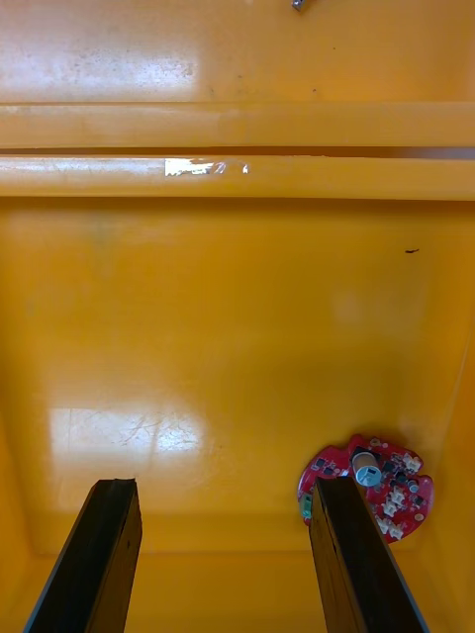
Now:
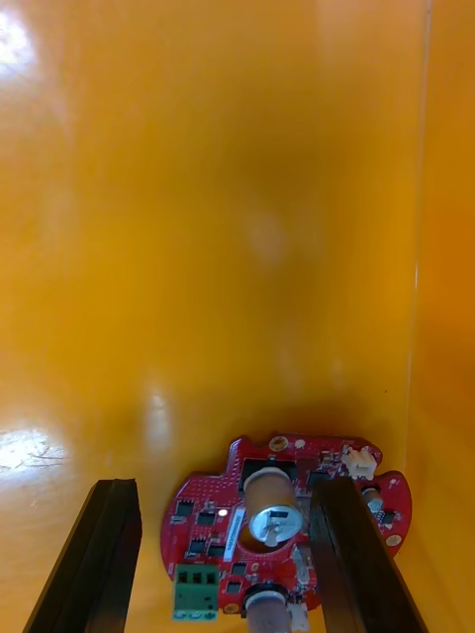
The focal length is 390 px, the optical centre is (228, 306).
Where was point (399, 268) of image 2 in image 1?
[451, 376]
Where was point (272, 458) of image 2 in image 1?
[370, 448]
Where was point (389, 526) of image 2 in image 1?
[418, 507]
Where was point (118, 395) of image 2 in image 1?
[313, 399]
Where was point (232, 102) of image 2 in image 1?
[397, 300]
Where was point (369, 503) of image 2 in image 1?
[410, 487]
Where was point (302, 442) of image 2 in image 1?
[386, 445]
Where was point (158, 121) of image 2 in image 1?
[369, 302]
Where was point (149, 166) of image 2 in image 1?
[360, 316]
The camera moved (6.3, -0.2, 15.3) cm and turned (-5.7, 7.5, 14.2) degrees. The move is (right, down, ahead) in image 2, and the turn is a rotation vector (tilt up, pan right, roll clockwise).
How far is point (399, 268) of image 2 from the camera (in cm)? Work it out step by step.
Same point in image 1: (451, 376)
Lens distortion: small
Corrected for the turn = (451, 376) rotated by (5.7, -7.5, -14.2) degrees = (392, 287)
Disparity in y = 287 - 268 = 19 px
Pixels from centre = 287 - 306 = -19 px
Depth = (focal length · move down - pixels from centre · move ahead) / disparity = (390 · (-0.2) - (-19) · 15.3) / 19 = (-78 - (-290.7)) / 19 = 212.7 / 19 = 11.2 cm
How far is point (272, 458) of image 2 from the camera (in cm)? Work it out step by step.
Same point in image 1: (370, 448)
Lens distortion: small
Corrected for the turn = (370, 448) rotated by (5.7, -7.5, -14.2) degrees = (336, 371)
Disparity in y = 371 - 458 = -87 px
Pixels from centre = 371 - 306 = 65 px
Depth = (focal length · move down - pixels from centre · move ahead) / disparity = (390 · (-0.2) - 65 · 15.3) / (-87) = (-78 - 994.5) / (-87) = -1072.5 / (-87) = 12.3 cm
